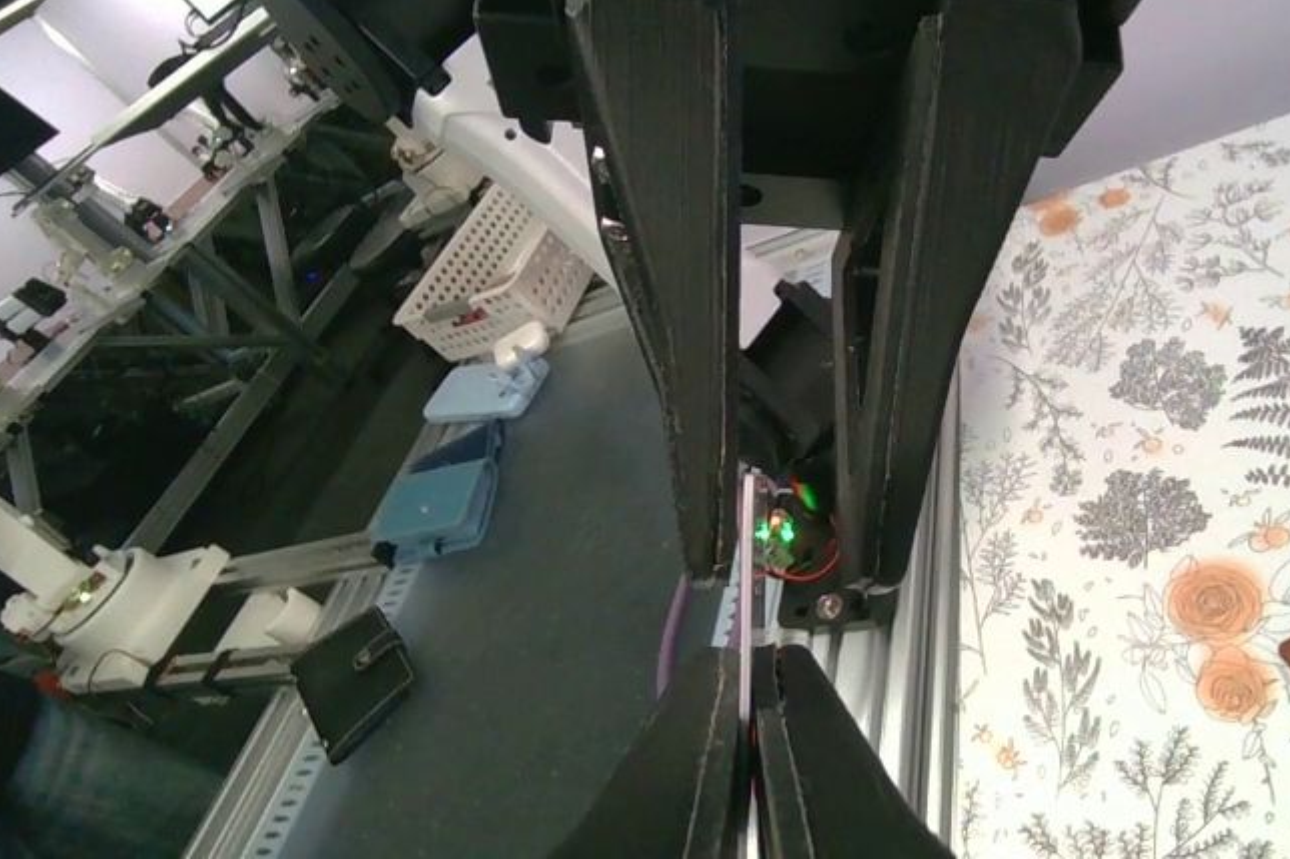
the card holder at (x=353, y=669) real width:
8.6 cm
